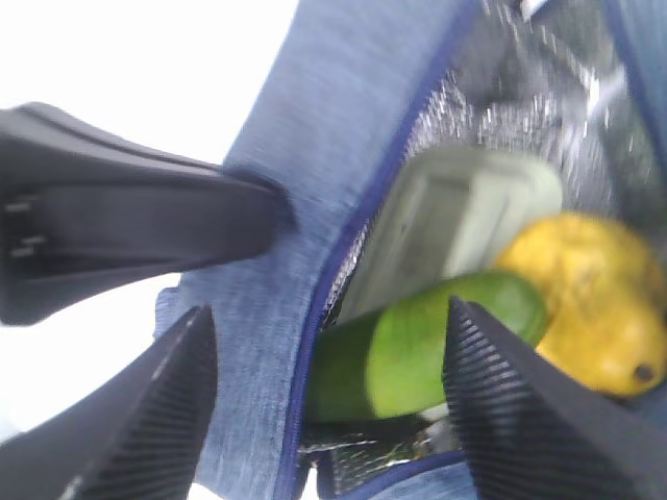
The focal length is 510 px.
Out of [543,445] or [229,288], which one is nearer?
[543,445]

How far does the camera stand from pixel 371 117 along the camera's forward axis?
0.159m

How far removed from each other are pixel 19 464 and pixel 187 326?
4.2 centimetres

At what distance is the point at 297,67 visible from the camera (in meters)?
0.159

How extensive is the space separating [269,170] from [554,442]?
0.118 metres

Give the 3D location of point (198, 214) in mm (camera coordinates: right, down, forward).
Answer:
(-42, -5, 155)

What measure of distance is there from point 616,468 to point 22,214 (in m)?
0.146

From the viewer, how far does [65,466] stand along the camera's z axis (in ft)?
0.202

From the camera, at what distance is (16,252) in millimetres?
141

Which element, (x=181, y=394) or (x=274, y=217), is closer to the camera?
(x=181, y=394)

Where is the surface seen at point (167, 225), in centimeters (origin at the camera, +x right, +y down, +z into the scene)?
(-5.0, -0.2, 15.3)

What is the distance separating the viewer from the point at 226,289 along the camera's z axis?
17.6 centimetres

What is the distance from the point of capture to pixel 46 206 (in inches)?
5.57

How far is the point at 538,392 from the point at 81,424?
0.223 ft

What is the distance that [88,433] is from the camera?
0.070 m

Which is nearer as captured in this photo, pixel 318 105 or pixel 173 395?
pixel 173 395

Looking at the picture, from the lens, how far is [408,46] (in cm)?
15.4
